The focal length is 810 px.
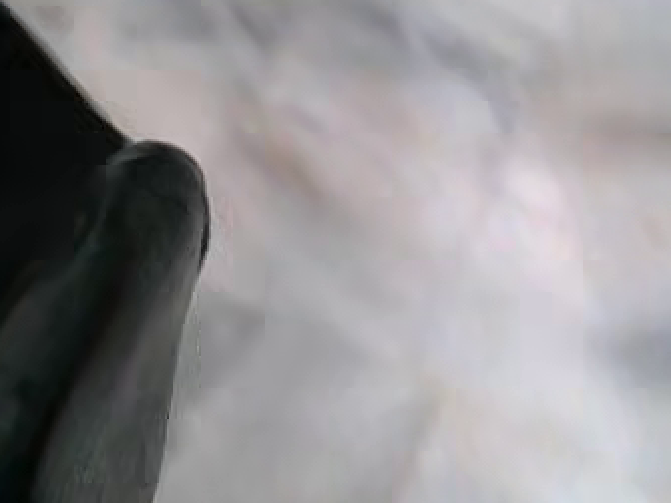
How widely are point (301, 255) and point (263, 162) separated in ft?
0.36

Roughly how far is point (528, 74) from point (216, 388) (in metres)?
0.44

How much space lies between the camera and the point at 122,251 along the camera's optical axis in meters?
0.07

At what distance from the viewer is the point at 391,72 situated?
83.8cm

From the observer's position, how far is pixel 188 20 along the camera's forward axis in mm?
892

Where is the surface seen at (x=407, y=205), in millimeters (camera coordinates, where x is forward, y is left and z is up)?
(797, -71, 46)

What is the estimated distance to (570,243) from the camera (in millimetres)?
762

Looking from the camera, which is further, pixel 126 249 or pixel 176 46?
pixel 176 46

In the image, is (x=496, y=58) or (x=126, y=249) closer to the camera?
(x=126, y=249)

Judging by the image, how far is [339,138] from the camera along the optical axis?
32.49 inches

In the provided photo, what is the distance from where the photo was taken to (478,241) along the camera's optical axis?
77.5 cm

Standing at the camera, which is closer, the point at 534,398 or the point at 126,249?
the point at 126,249

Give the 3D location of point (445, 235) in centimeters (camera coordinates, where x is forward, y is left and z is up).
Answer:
(78.2, -10.6, 1.7)

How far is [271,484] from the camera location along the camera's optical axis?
0.73 meters

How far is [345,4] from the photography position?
0.87m

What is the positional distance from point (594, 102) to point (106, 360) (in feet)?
2.64

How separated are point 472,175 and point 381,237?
11.0 cm

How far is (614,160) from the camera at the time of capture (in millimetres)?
786

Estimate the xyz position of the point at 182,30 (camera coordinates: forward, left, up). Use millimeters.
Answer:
(887, 171, 247)

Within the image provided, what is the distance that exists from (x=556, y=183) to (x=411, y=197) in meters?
0.14

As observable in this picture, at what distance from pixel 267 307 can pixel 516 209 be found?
0.26 metres
